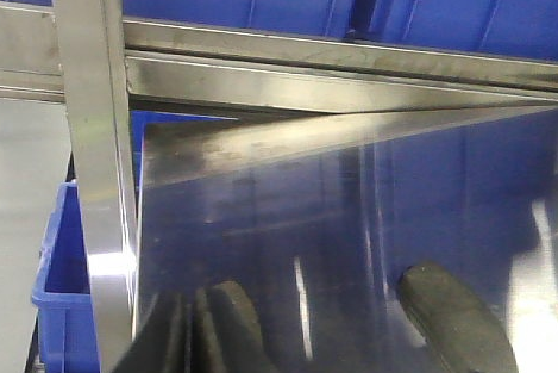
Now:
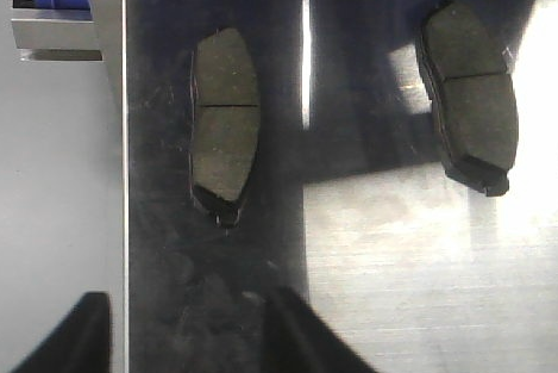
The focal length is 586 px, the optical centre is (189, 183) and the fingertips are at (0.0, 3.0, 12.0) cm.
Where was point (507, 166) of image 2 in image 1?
out of view
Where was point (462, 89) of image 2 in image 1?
[448, 321]
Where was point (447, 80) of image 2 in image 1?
[432, 315]
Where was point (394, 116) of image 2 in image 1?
[392, 349]
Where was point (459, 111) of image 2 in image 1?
[451, 336]
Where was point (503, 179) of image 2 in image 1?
out of view
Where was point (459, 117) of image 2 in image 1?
[452, 341]
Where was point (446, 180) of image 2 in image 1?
out of view
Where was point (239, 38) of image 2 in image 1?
[239, 287]
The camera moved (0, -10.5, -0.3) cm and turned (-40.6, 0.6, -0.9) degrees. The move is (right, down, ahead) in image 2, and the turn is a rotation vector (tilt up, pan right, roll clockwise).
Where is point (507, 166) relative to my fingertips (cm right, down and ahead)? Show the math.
In image 1: out of view, so can't triangulate
Depth ≈ 28.5 cm
Right of the camera ≈ 15.3 cm
Down from the camera ≈ -0.8 cm
From the fingertips = (right, down, depth) − fingertips = (15.3, -0.8, 28.5) − (0.0, 3.0, 12.0) = (15.3, -3.8, 16.5) cm
Between the fingers? no
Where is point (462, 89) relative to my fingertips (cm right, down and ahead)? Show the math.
In image 1: (448, 321)
Lens distortion: small
With the camera's turn undone = (448, 321) rotated by (40.6, -0.6, 0.9) degrees = (465, -115)
Shift in y = -115 − 89 = -204 px
Pixels from centre = -115 − 183 = -298 px
Depth = (focal length × move down − pixels from centre × move ahead) / shift = (586 × (-10.5) − (-298) × (-0.3)) / (-204) = (-6153 − 89.4) / (-204) = -6242.4 / (-204) = 30.6 cm
Right of the camera ≈ 14.1 cm
Down from the camera ≈ -4.8 cm
From the fingertips = (right, down, depth) − fingertips = (14.1, -4.8, 30.6) − (0.0, 3.0, 12.0) = (14.1, -7.8, 18.6) cm
Between the fingers? no
